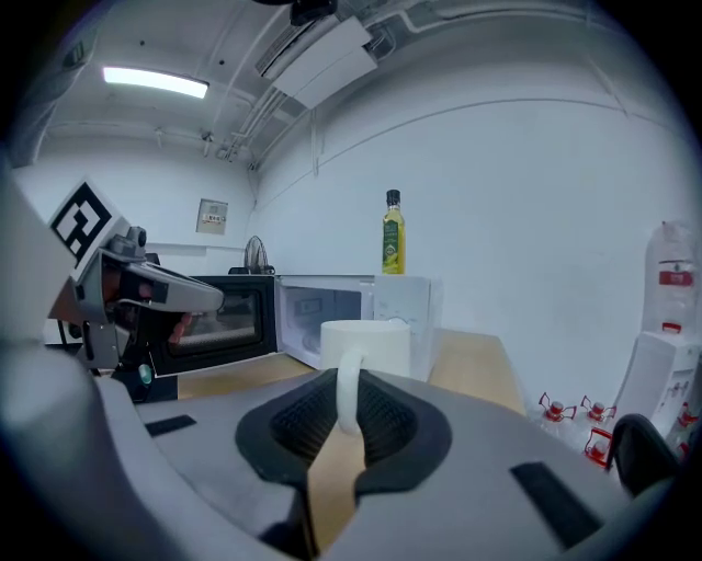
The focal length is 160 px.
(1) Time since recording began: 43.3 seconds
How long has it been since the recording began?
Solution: It has been 43.3 seconds since the recording began.
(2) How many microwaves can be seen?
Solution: There is one microwave.
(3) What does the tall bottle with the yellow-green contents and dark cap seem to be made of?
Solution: Clear glass or plastic
(4) Does the cup at (369, 342) lie beyond 20 cm of the camera? Yes or no?
Solution: no
(5) Can you see whether the surface at (324, 201) or the surface at (462, 151) is farther from the camera? Use a full sentence.
Solution: Of the pair the surface at (324, 201) and the surface at (462, 151), the one farther out is the surface at (324, 201).
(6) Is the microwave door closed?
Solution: No, it's open
(7) Report the depth value at the surface at (414, 189). Answer in centimetres. Use a full sentence.
Solution: The photo places the surface at (414, 189) at a depth of 88.5 cm.
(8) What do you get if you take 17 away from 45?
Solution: 28
